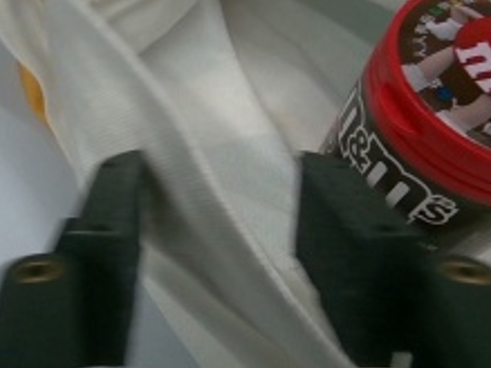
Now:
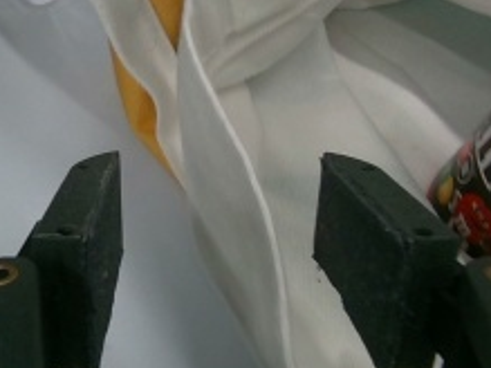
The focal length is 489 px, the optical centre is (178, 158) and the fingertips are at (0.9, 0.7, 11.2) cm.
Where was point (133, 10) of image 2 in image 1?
out of view
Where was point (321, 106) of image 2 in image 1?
[212, 82]
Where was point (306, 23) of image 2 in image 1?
out of view
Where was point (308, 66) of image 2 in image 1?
[202, 43]
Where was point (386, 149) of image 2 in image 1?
[269, 122]
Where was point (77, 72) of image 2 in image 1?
out of view
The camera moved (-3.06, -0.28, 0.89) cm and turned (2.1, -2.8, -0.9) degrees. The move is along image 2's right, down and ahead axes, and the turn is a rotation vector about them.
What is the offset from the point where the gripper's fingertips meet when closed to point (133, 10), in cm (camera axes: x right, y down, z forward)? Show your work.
Same point in image 1: out of view, so can't triangulate
Depth ≈ 15.7 cm
Right of the camera = (x − centre x) × depth / focal length = (133 − 178) × 15.7 / 489 = -1.4 cm
Down from the camera = (y − centre y) × depth / focal length = (10 − 158) × 15.7 / 489 = -4.8 cm
Offset = (right, down, depth) − fingertips = (-1.4, -4.8, 15.7) − (0.9, 0.7, 11.2) = (-2.3, -5.5, 4.5) cm
Between the fingers? no
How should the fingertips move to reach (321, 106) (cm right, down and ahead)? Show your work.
Same point in image 1: (212, 82)
Lens distortion: small
Corrected for the turn = (212, 82) rotated by (-2.1, 2.8, 0.9) degrees = (237, 101)
Shift in x = 237 − 321 = -84 px
Pixels from centre = 237 − 178 = 59 px
Depth = (focal length × move right − pixels from centre × move ahead) / shift = (489 × (-3.06) − 59 × 0.89) / (-84) = (-1496.34 − 52.51) / (-84) = -1548.85 / (-84) = 18.4 cm
Right of the camera = (x − centre x) × depth / focal length = (321 − 178) × 18.4 / 489 = 5.4 cm
Down from the camera = (y − centre y) × depth / focal length = (106 − 158) × 18.4 / 489 = -2.0 cm
Offset = (right, down, depth) − fingertips = (5.4, -2.0, 18.4) − (0.9, 0.7, 11.2) = (4.5, -2.7, 7.2) cm
Between the fingers? no
